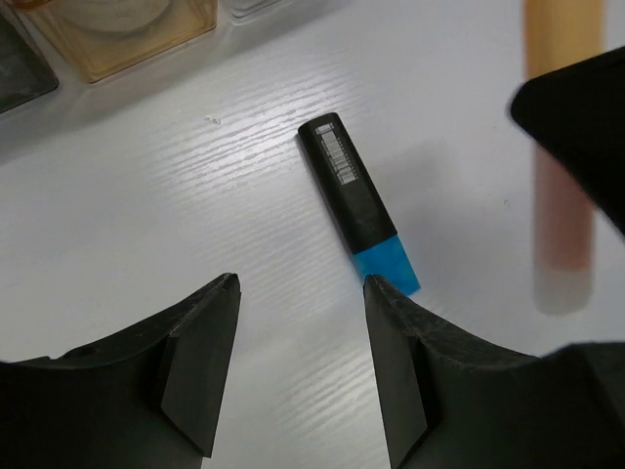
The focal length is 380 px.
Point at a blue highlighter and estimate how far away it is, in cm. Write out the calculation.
Location: (356, 207)
Edge pixels: (335, 219), (380, 198)
Apparent span = sqrt((380 - 335)^2 + (219 - 198)^2) = 50 px
Physical span ≈ 2.6 cm
Distance = focal length * physical span / apparent span = 380 * 2.6 / 50 = 19.8 cm
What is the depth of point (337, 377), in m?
0.20
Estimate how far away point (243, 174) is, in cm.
20.0
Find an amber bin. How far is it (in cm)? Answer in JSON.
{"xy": [103, 36], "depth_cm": 16.2}
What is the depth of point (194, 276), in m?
0.19
